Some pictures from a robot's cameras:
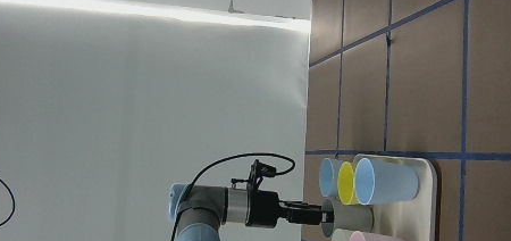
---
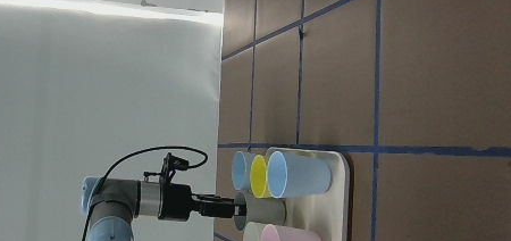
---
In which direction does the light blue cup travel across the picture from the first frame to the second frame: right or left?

left

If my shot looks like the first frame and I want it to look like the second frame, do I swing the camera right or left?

right

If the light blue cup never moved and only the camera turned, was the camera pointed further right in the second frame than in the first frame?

yes

